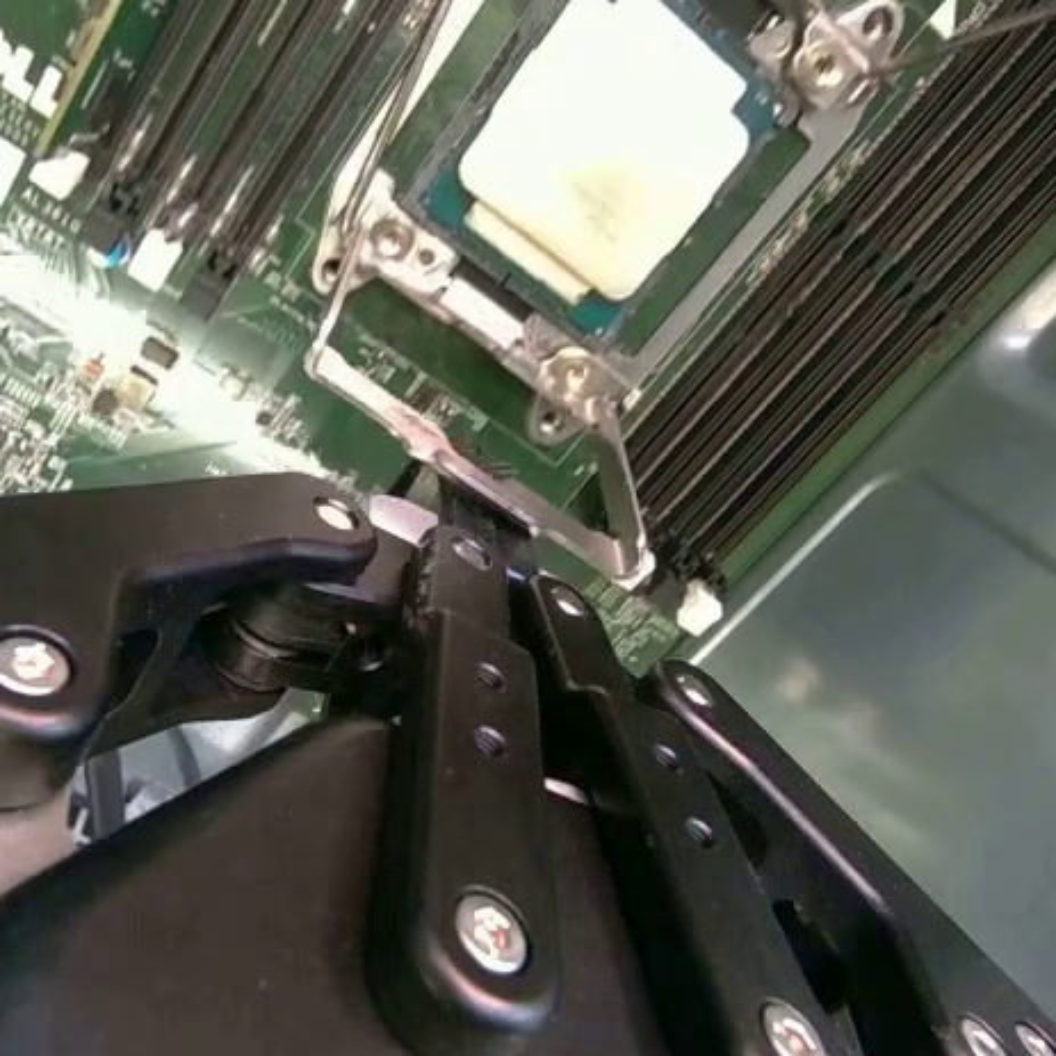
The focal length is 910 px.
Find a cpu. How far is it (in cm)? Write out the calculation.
Location: (607, 142)
Endpoints: (515, 77), (696, 215)
Span in pixels = √((696 - 515)² + (215 - 77)²) = 228 px
Physical span ≈ 4.3 cm
Depth = focal length · physical span / span in pixels = 910 · 4.3 / 228 = 17.2 cm
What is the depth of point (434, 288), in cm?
18.1
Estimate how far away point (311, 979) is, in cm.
6.3
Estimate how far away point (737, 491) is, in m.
0.21
